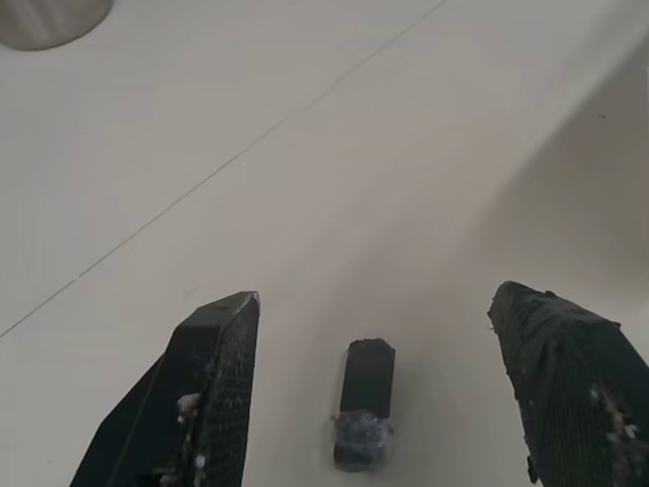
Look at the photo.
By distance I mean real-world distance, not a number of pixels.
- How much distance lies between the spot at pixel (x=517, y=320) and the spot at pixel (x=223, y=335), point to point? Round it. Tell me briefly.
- Somewhere around 2 inches.
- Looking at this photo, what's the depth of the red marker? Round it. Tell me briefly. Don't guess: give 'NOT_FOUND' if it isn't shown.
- NOT_FOUND
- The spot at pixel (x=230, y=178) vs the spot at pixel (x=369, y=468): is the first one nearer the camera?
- no
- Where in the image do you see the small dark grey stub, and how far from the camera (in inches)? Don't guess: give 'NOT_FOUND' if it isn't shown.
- (x=365, y=406), 6 inches
